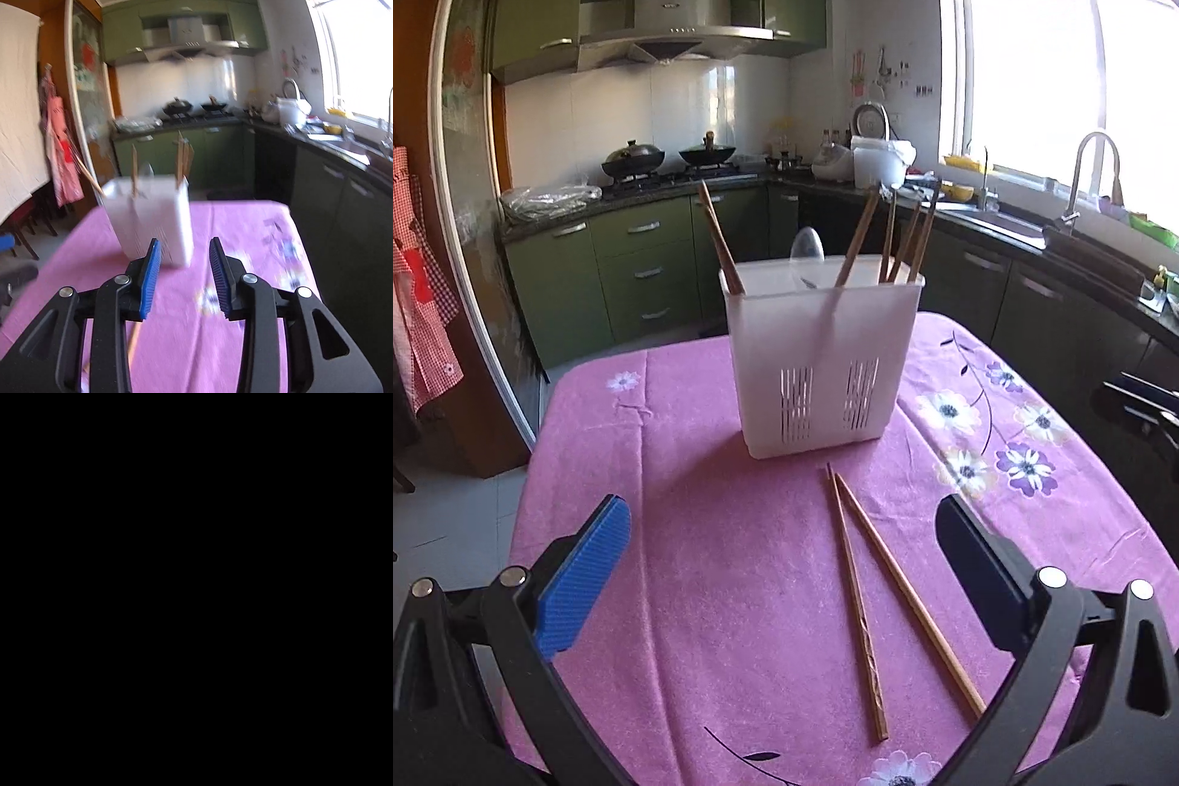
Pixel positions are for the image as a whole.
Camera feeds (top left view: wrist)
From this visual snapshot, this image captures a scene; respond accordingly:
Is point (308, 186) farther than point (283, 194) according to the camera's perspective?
No

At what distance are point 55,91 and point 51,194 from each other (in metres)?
1.356

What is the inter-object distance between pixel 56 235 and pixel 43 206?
0.407 metres

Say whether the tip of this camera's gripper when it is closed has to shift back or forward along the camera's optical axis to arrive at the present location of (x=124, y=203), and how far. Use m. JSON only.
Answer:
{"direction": "forward", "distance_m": 0.142}

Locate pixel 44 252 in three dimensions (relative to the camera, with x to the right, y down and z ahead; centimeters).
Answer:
(-148.7, 55.5, 132.0)

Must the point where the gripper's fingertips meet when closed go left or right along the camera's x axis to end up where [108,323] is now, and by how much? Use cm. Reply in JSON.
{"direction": "left", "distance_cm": 2.1}

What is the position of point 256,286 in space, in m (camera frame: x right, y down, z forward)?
(0.026, 0.037, 0.069)

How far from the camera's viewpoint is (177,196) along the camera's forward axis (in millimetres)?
253

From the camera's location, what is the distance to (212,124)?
1687 millimetres

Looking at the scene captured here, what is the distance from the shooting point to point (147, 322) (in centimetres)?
23.1

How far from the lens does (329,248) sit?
0.734m

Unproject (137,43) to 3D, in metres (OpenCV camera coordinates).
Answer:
(-0.553, -1.546, 1.325)

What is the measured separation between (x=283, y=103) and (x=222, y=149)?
0.817m

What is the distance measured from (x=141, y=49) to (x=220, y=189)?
68.33 inches

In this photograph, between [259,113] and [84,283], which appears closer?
[84,283]

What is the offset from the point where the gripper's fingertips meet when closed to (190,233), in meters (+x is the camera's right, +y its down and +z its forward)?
(-0.003, 0.028, 0.201)

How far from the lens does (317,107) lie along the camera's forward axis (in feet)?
4.000

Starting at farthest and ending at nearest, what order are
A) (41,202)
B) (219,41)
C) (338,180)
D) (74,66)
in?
(41,202), (219,41), (74,66), (338,180)

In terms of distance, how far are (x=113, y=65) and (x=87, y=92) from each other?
79.2 centimetres

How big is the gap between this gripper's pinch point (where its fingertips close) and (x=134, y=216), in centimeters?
17.7

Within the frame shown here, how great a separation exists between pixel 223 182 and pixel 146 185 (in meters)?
1.728

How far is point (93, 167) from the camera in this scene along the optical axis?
123.5cm

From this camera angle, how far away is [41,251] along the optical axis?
1.337 meters

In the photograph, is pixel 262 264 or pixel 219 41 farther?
pixel 219 41

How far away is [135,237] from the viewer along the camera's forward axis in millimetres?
308

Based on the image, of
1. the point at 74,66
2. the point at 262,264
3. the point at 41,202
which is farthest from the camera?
the point at 41,202

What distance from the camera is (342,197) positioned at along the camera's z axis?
24.58 inches
